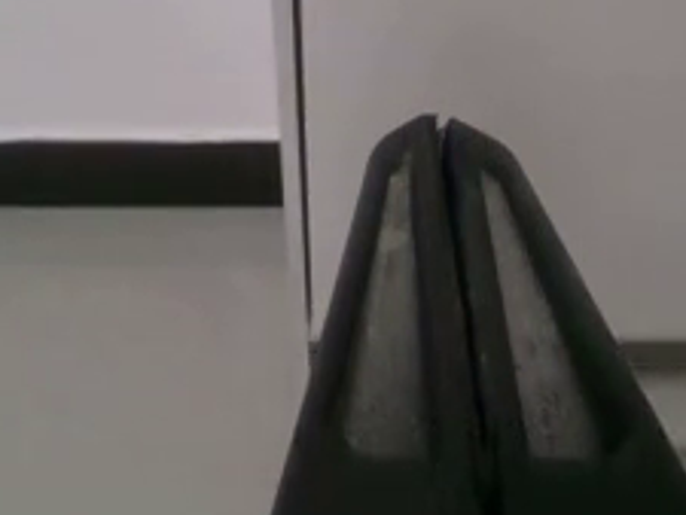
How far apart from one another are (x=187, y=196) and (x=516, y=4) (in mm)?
465

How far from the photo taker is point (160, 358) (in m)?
0.740

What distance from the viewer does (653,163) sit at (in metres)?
0.487

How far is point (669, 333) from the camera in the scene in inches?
23.03

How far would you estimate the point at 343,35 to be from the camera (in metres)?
0.421

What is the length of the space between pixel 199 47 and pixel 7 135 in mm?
181

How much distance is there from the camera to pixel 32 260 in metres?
0.804

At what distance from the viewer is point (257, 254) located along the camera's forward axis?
81.0cm

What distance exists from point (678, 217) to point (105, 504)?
0.402 meters

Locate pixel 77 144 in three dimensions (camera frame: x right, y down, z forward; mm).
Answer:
(-212, -90, 801)

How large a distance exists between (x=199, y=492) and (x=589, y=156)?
1.141ft

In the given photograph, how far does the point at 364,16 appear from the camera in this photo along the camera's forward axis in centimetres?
41.4

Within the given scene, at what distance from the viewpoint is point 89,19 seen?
0.726 metres

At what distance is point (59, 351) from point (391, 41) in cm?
42.6

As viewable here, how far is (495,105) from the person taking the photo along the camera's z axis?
453 mm

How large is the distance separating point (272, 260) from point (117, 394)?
163 mm

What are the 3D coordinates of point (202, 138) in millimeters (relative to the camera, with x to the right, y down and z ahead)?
(-113, -95, 801)

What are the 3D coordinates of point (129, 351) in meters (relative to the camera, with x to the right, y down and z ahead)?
(-0.157, 0.069, 0.744)
